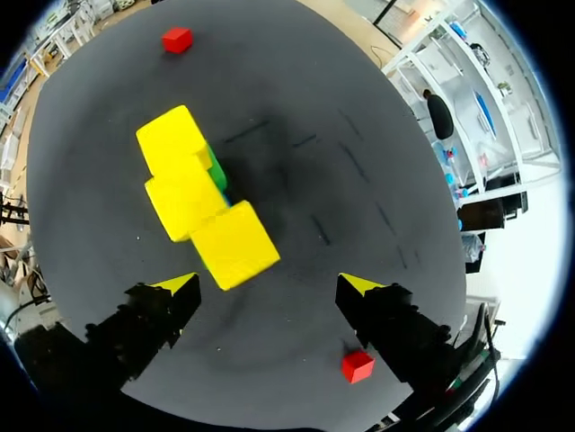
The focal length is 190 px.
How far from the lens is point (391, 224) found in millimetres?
207

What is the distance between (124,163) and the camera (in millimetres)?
148

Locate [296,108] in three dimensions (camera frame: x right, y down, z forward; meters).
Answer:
(0.025, -0.116, 0.195)

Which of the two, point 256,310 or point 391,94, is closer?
point 256,310

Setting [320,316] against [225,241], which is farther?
[320,316]

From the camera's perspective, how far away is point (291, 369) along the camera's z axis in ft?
0.527

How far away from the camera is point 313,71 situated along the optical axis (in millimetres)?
209

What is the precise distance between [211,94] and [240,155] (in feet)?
0.276

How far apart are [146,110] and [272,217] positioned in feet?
0.616

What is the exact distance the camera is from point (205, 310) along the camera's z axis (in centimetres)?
15.2

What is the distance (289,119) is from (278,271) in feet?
0.520

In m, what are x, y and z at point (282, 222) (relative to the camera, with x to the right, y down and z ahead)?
(0.007, 0.012, 0.177)

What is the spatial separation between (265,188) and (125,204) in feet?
0.470

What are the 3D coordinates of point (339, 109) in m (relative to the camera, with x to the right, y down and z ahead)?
(0.082, -0.128, 0.209)

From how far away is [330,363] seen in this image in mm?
171

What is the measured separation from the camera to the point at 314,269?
0.179m

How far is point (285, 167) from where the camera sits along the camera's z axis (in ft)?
0.603

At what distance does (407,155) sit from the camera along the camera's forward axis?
230 millimetres

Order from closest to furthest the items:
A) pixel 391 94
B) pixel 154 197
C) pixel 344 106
pixel 154 197 < pixel 344 106 < pixel 391 94

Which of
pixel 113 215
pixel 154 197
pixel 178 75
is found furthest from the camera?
pixel 178 75

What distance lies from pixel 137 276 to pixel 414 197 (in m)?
0.359

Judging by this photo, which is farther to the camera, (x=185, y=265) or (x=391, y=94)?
(x=391, y=94)

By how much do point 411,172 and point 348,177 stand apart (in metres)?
0.128
